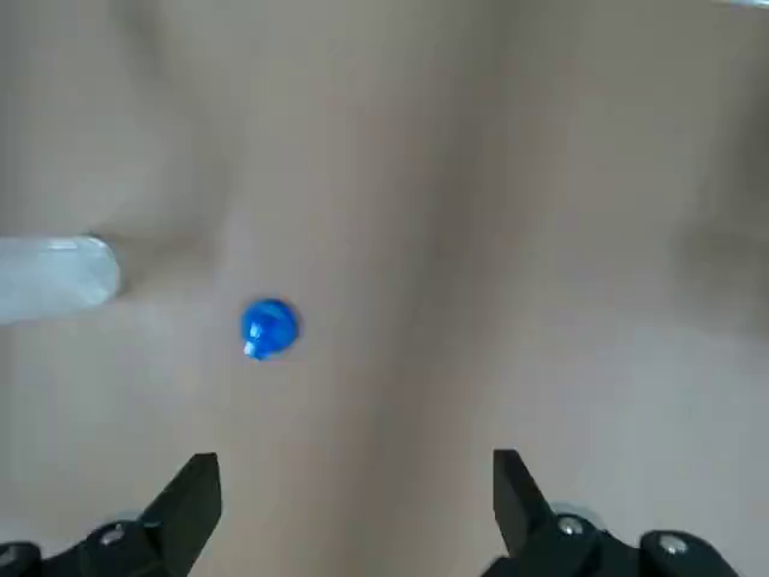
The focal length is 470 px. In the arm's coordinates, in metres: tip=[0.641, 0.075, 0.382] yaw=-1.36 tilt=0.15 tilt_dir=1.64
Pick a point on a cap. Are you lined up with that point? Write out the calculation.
Cap: pixel (269, 328)
Spot straight below the gripper: (429, 308)
Offset right in the picture ≈ -0.183 m
Offset up in the picture ≈ -0.024 m
Picture right, in the arm's axes = (cos(yaw), sin(yaw)) = (cos(-1.36), sin(-1.36)) = (0.209, -0.978)
Picture up, in the arm's axes = (-sin(yaw), cos(yaw)) = (0.978, 0.209)
Move = offset right * picture right + offset up * picture up = -0.183 * (0.209, -0.978) + (-0.024) * (0.978, 0.209) = (-0.062, 0.174) m
Goal = tip + move = (0.641, 0.075) + (-0.062, 0.174) = (0.579, 0.249) m
Length of the move = sqrt((-0.062)^2 + 0.174^2) = 0.185 m
Lined up (within 0.02 m)? 0.185 >= 0.02, so no
